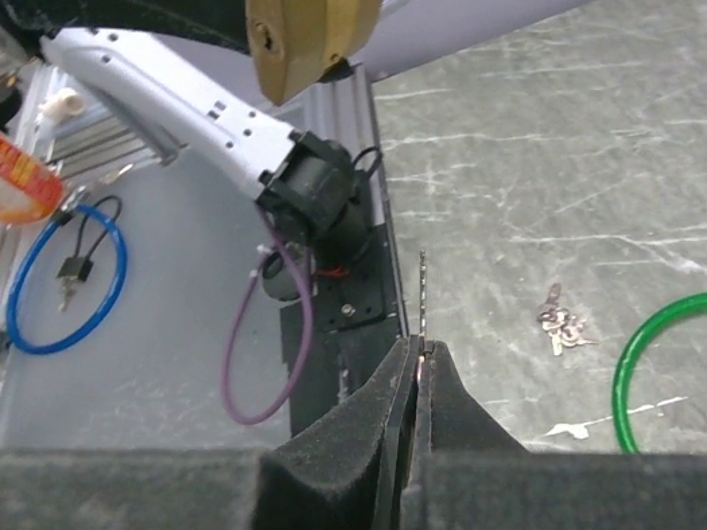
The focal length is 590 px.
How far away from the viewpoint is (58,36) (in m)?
0.49

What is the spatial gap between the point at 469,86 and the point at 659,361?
1.337 feet

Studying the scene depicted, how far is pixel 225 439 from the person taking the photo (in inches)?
23.05

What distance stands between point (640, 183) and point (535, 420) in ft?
0.84

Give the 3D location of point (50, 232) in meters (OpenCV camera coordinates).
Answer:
(-0.409, -0.044, 0.872)

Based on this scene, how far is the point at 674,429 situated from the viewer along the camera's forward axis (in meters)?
0.42

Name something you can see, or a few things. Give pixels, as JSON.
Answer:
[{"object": "key", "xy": [422, 288]}]

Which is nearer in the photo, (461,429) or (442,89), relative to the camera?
(461,429)

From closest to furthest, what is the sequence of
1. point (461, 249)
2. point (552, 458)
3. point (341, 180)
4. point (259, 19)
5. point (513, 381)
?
point (552, 458), point (259, 19), point (513, 381), point (341, 180), point (461, 249)

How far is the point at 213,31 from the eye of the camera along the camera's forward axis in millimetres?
221

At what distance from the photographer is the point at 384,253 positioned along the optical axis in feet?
2.02

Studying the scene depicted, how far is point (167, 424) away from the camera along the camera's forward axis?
24.62 inches

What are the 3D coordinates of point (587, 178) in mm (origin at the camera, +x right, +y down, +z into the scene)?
(238, -89, 567)

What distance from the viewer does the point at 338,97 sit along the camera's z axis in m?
0.79

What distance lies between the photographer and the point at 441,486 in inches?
1.25

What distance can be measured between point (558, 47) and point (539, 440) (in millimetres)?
471

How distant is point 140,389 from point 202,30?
1.718ft

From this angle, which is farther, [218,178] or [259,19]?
[218,178]
